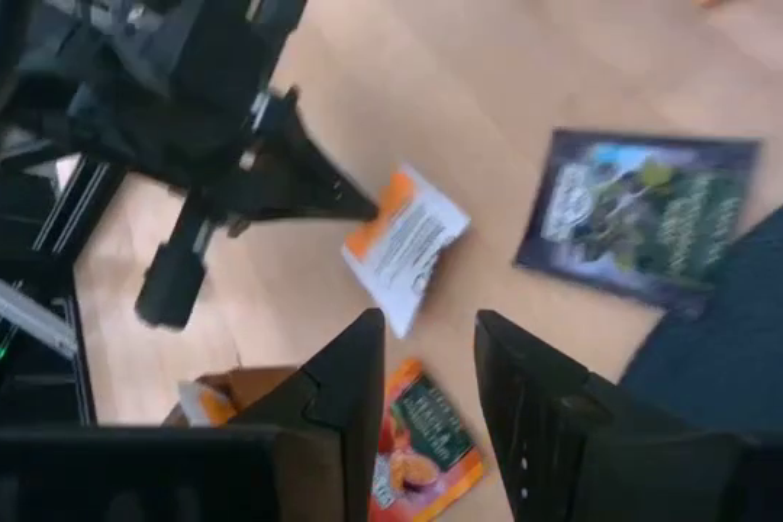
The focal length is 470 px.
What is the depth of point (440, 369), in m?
0.232
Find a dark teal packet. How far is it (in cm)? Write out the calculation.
Location: (644, 216)
Opposite edges: (543, 176), (736, 233)
Apparent size = sqrt((736 - 543)^2 + (233 - 176)^2) = 201 px
Real size: about 7.5 cm
Depth = focal length * real size / apparent size = 470 * 7.5 / 201 = 17.5 cm
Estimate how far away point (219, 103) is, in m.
0.165
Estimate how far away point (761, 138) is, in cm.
16.3
